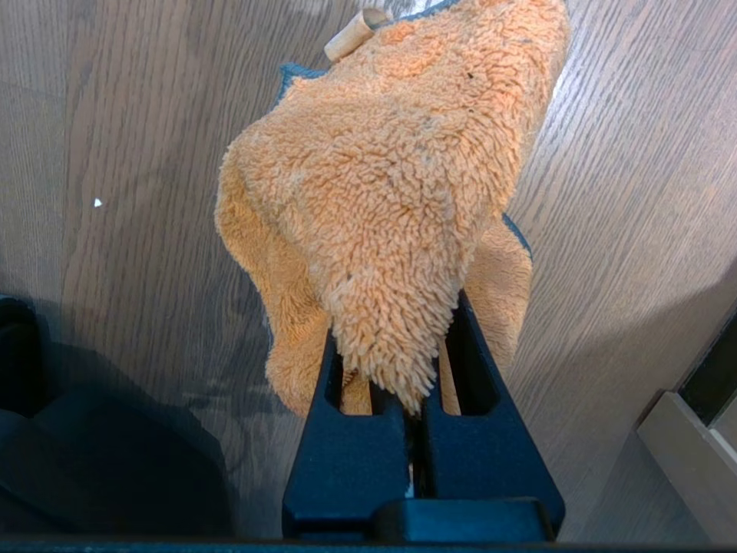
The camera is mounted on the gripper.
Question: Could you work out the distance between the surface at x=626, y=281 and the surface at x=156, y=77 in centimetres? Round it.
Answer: 45 cm

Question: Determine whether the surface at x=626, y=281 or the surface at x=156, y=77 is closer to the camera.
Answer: the surface at x=156, y=77

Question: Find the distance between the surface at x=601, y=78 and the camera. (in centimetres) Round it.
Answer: 39 cm

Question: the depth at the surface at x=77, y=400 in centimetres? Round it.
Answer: 42 cm

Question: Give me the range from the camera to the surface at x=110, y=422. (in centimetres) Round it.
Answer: 43 cm

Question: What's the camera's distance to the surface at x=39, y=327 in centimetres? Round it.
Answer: 48 cm

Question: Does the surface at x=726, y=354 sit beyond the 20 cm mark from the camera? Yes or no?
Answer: yes

